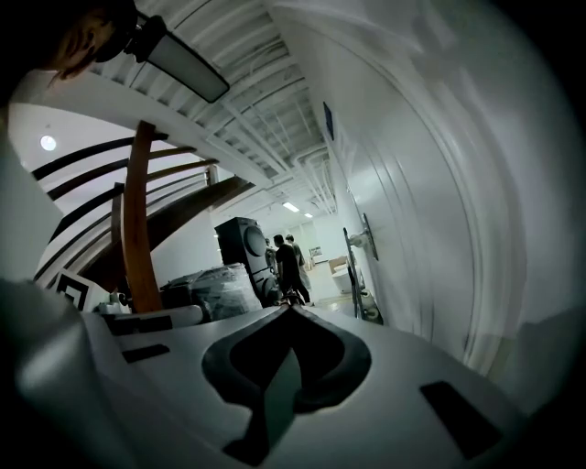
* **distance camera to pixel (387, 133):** 26.4 cm
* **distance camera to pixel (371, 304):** 144.0 cm
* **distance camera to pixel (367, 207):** 74.2 cm
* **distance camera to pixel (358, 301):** 121.7 cm
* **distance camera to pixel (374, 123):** 29.9 cm
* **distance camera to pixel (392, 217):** 44.7 cm
